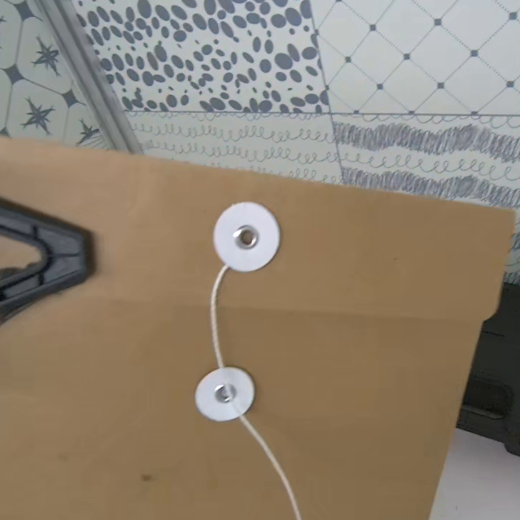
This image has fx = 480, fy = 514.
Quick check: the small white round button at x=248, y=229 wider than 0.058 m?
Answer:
Nope.
